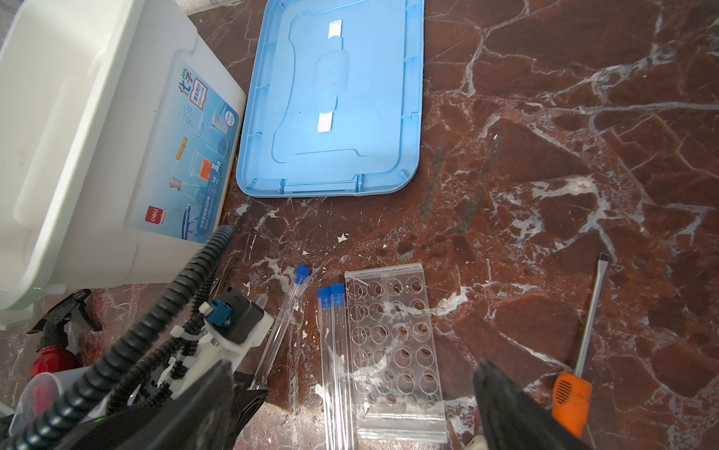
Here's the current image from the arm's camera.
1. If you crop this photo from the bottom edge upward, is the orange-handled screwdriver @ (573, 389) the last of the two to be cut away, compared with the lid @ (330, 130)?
no
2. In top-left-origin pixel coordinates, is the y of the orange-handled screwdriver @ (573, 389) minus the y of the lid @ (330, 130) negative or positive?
positive
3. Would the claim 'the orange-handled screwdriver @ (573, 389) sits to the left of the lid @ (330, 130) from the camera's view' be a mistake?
yes
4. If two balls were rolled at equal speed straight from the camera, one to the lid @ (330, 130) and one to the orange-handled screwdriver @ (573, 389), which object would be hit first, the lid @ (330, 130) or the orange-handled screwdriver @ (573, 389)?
the orange-handled screwdriver
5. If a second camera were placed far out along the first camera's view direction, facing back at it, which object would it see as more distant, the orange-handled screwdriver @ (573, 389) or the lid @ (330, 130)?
the orange-handled screwdriver
